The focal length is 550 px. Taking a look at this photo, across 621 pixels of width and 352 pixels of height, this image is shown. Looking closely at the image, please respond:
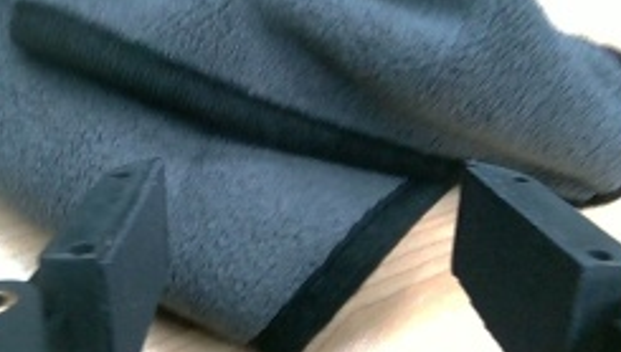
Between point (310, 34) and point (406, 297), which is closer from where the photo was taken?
point (310, 34)

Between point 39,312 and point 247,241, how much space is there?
0.070 m

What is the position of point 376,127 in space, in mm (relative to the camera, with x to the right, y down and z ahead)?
(16, -12, 141)

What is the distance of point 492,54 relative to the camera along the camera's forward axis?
124mm

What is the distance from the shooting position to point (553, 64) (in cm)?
13.2

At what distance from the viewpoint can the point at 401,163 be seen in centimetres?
14.6

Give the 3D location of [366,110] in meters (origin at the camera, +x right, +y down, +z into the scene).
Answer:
(0.013, -0.016, 0.138)

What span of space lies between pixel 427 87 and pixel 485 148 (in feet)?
0.068

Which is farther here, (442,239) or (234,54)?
(442,239)

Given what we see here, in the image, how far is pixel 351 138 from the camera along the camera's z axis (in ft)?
0.468

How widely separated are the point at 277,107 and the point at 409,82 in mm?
32

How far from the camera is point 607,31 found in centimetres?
26.3

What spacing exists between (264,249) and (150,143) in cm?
3.7

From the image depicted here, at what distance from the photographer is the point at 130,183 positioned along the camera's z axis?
0.283 feet

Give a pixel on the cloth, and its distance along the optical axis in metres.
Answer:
(318, 295), 0.128 metres

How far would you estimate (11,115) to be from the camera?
12.1 centimetres

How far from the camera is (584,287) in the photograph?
0.073m
